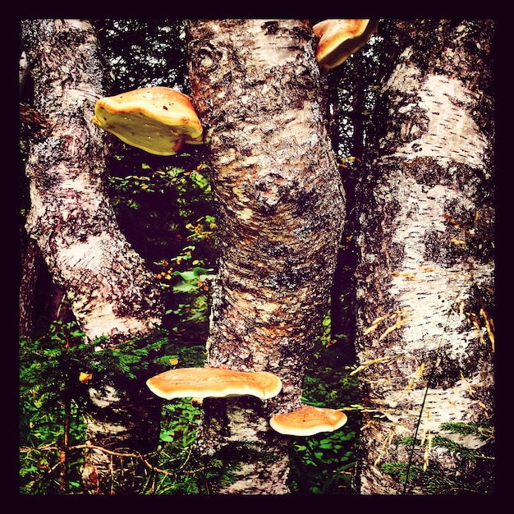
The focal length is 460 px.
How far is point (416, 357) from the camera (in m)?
0.646
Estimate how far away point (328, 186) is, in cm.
63.7
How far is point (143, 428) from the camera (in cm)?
75.3
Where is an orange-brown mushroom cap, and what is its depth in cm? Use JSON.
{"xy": [213, 383], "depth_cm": 56.6}
